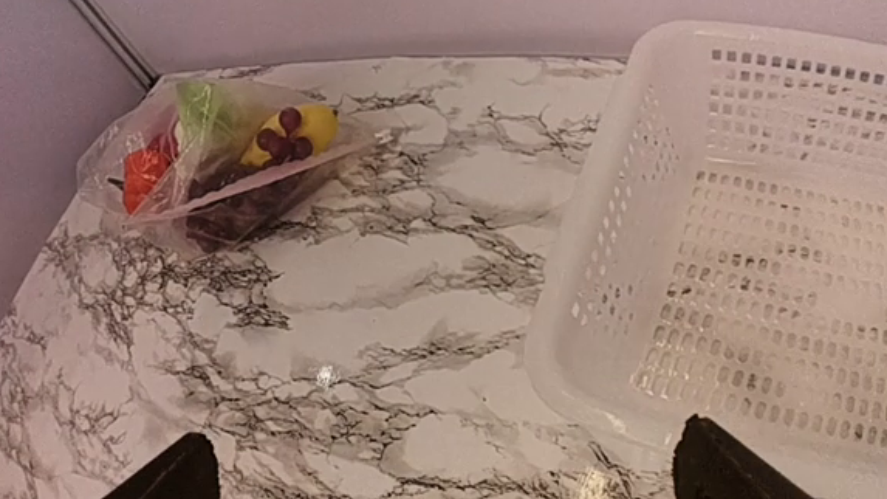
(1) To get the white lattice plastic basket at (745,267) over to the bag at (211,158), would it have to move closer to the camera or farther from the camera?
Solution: Farther.
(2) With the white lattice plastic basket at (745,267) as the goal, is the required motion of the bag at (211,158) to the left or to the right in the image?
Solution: Right.
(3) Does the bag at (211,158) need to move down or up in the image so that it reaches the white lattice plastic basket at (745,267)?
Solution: Down.
